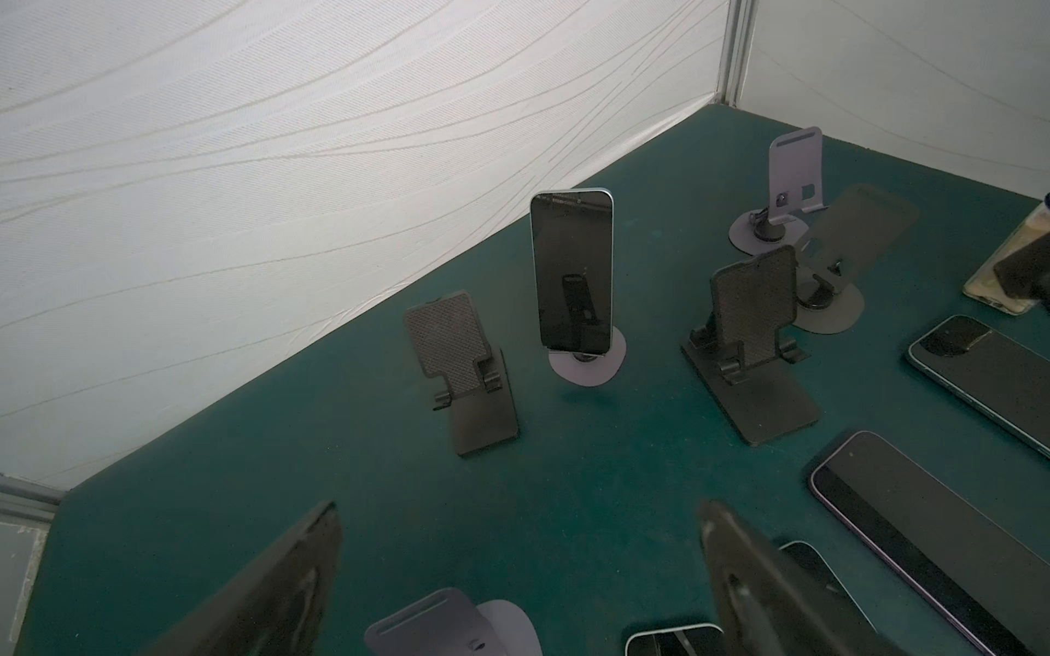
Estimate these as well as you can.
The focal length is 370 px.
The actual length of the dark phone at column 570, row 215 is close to 14.3 cm.
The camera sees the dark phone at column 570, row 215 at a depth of 30.6 cm.
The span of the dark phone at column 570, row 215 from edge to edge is 6.8 cm.
